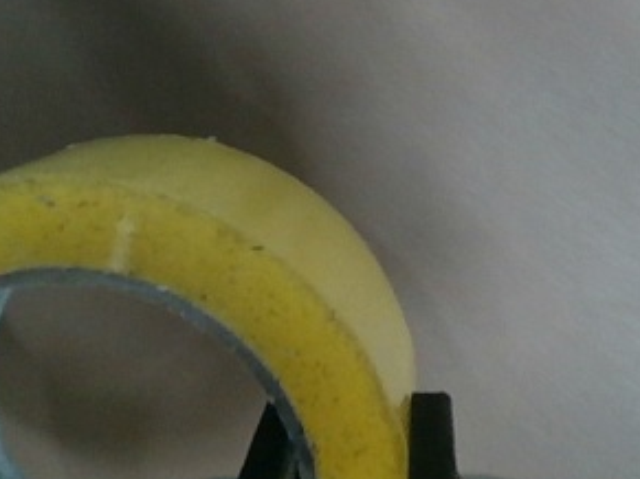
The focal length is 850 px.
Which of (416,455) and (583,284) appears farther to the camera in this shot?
(583,284)

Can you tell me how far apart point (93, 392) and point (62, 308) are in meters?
0.024

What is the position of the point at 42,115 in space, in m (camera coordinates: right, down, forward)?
(-0.072, -0.033, 0.230)

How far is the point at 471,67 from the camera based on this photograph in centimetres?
21.8

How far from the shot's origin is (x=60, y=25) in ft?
0.738

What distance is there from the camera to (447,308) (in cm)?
23.0

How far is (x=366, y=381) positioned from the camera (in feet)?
0.446

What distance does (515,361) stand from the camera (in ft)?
0.757

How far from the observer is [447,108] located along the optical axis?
220 mm

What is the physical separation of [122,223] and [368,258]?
0.067 meters

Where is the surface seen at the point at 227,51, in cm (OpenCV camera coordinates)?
(-2.4, -4.9, 22.2)

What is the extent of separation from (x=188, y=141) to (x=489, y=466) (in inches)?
4.86

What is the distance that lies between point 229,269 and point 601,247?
0.415ft

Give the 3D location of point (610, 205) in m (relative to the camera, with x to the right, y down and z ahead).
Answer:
(0.077, -0.009, 0.221)

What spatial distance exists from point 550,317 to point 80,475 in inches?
5.24

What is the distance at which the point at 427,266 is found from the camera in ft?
0.749

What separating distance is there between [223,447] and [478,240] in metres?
0.087

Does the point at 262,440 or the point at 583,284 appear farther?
the point at 583,284

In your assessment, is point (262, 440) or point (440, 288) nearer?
point (262, 440)

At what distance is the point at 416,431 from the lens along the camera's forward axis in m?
0.148

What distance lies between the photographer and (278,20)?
219mm
